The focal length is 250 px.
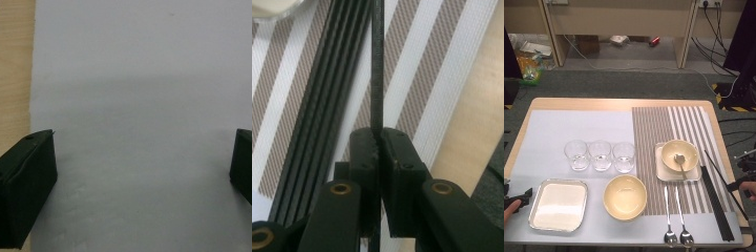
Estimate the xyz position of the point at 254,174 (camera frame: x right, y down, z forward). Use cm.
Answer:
(-8.0, 3.1, 15.4)

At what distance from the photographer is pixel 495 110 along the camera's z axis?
0.505ft

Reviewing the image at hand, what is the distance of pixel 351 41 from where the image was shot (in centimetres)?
14.2

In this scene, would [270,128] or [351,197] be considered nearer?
[351,197]

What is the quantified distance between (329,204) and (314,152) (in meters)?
0.088

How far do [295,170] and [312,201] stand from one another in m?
0.021

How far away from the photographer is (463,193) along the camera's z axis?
0.068 m

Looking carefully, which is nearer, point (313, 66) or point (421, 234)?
point (421, 234)

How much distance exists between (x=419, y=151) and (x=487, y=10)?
0.081 meters

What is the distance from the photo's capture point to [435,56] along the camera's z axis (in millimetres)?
140

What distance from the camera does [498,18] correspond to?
0.153 meters

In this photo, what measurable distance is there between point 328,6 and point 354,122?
7.0 centimetres

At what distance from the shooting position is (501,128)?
154 mm

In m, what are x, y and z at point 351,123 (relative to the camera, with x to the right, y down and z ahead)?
(-0.016, -0.001, 0.146)

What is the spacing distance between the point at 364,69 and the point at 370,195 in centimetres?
8.7

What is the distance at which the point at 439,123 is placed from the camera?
140 mm

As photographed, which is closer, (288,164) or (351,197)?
(351,197)

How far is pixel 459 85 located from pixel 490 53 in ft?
0.112

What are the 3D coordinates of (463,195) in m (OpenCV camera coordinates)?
(0.022, 0.018, 0.068)

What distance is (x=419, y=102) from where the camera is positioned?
0.141 meters

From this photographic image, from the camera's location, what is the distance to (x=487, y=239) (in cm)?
5.3
